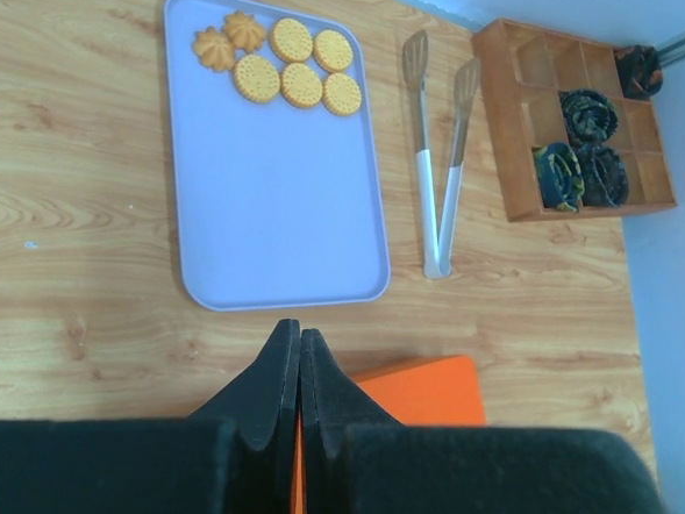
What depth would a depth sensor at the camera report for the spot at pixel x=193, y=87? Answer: 459 millimetres.
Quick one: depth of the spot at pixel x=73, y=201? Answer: 385 millimetres.
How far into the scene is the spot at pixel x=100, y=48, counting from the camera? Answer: 420 millimetres.
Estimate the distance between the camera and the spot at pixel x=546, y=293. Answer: 690 millimetres.
